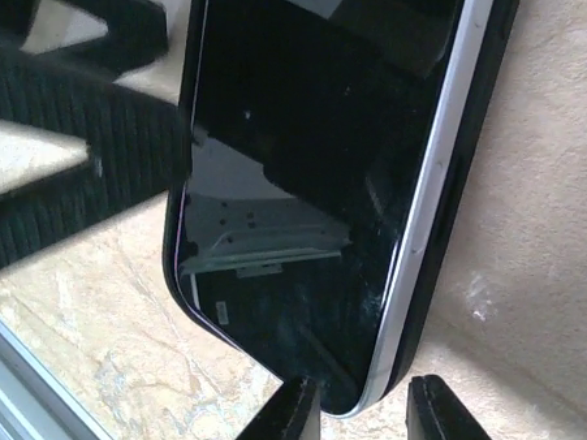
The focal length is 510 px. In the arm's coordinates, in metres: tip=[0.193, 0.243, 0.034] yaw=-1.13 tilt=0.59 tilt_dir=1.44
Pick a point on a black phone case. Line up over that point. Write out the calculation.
Black phone case: at (409, 345)
Spot straight below the gripper: (403, 370)
Gap right in the image ≈ 0.000 m
Gap up in the image ≈ 0.004 m
Image right, in the arm's axes = (cos(yaw), sin(yaw)) = (cos(-1.13), sin(-1.13)) = (0.427, -0.904)
Image up, in the arm's axes = (-sin(yaw), cos(yaw)) = (0.904, 0.427)
Move = gap right * image right + gap up * image up = 0.000 * (0.427, -0.904) + 0.004 * (0.904, 0.427) = (0.004, 0.002) m
Target = tip + move = (0.193, 0.243) + (0.004, 0.002) = (0.197, 0.245) m
Length of the move = sqrt(0.004^2 + 0.002^2) = 0.004 m
Lined up to begin with (within 0.02 m)? 0.004 < 0.02, so yes
